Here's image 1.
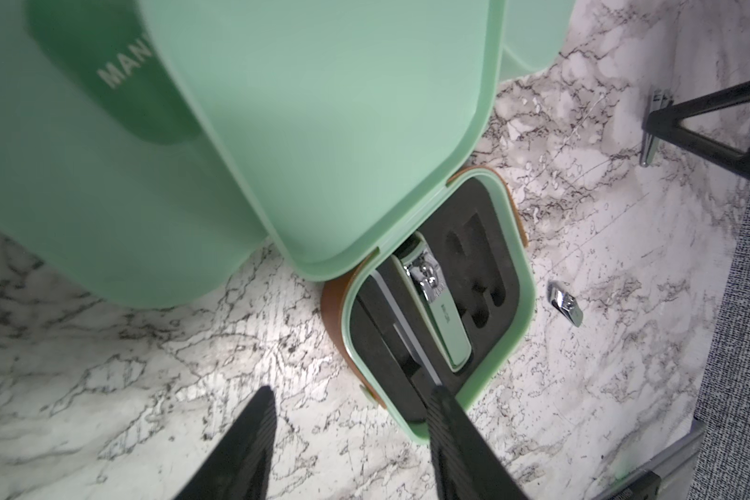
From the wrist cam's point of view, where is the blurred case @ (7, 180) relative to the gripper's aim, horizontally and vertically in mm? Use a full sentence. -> You point straight at the blurred case @ (7, 180) after moving 70 millimetres left and 66 millimetres up.
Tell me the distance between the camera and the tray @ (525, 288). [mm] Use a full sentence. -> The tray @ (525, 288) is at a depth of 178 millimetres.
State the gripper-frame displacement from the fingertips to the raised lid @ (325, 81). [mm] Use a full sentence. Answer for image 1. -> Measured from the fingertips in the gripper frame, the raised lid @ (325, 81) lies 4 millimetres left, 82 millimetres up and 17 millimetres forward.
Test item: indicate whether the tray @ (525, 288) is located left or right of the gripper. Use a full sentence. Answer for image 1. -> With respect to the fingers, the tray @ (525, 288) is located on the right.
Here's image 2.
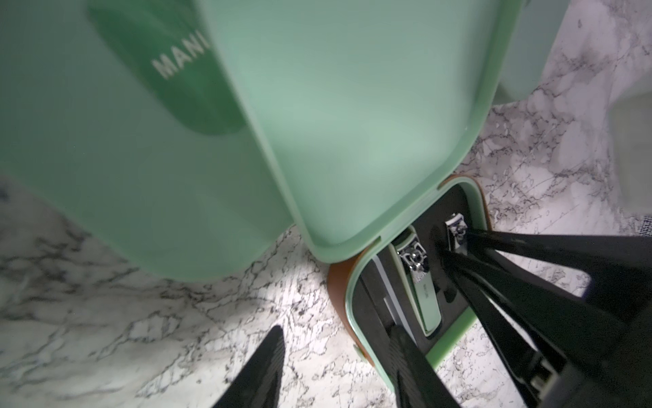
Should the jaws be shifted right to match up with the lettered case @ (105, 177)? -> no
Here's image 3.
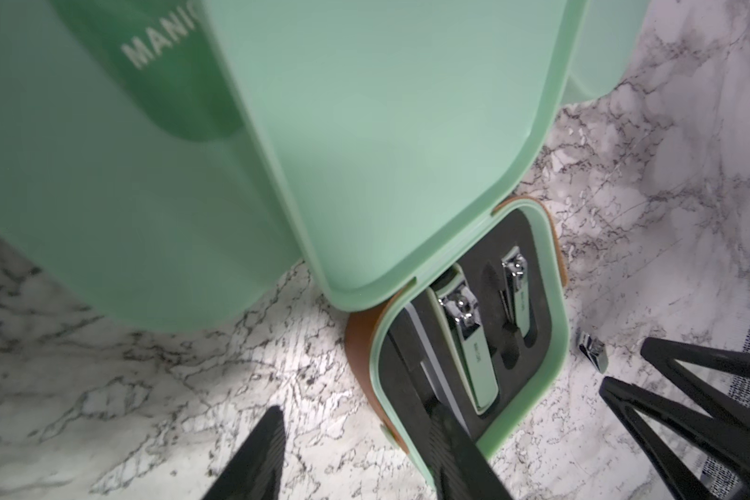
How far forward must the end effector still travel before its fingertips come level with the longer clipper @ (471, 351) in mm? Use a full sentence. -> The remaining forward travel before the fingers are even with the longer clipper @ (471, 351) is 42 millimetres.
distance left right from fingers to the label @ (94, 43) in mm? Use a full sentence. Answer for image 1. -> The left-right offset of the label @ (94, 43) with respect to the end effector is 54 millimetres left.
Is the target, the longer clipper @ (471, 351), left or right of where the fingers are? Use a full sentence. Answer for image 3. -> To center on the longer clipper @ (471, 351), the arm must translate right.
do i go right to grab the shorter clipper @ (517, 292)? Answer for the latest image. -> yes
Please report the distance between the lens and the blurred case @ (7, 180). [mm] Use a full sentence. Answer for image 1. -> The blurred case @ (7, 180) has a depth from the camera of 65 millimetres.
